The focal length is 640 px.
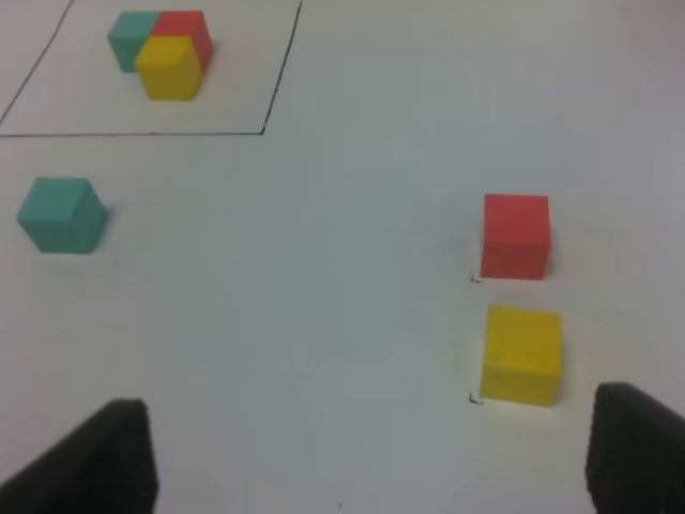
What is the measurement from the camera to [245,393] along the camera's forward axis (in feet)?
1.181

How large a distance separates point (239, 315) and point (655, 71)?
1.182 ft

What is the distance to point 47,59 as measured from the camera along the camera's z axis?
0.583 meters

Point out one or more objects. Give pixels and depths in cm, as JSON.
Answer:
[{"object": "yellow cube", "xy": [521, 354], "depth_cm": 32.4}, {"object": "template", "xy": [161, 48], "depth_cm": 49.6}]

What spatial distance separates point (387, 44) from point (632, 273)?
282 millimetres

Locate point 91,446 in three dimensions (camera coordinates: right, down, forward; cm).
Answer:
(-3.8, 2.9, 10.1)

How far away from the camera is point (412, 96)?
50.1 centimetres

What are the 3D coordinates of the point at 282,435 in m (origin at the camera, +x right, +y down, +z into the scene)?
(-0.031, 0.092, 0.343)

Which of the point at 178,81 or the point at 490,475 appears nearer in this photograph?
the point at 490,475

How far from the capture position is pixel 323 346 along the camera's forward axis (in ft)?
1.224

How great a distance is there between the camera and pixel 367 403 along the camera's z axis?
1.144 feet

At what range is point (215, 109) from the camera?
1.665ft

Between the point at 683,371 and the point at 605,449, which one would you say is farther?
the point at 683,371

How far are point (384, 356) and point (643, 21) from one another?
1.213 ft

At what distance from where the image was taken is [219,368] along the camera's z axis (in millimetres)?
371

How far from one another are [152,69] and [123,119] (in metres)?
0.050

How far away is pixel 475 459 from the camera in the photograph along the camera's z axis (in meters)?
0.324

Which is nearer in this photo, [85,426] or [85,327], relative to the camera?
[85,426]
